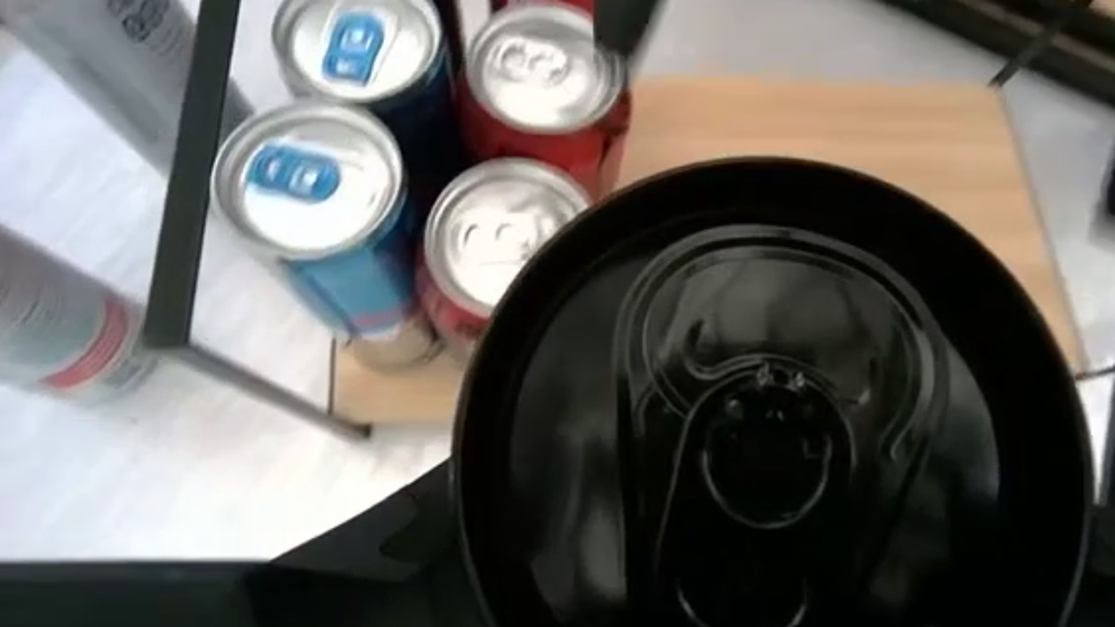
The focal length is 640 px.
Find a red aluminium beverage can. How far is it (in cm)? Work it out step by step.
Position in the image: (511, 200)
Endpoints: (427, 310), (541, 165)
Apparent size = √((541 - 427)² + (310 - 165)²) = 184 px
True size ≈ 5.9 cm
Depth = focal length × true size / apparent size = 640 × 5.9 / 184 = 20.5 cm
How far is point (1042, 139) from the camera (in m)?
0.46
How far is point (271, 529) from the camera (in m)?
0.31
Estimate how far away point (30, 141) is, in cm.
35.5
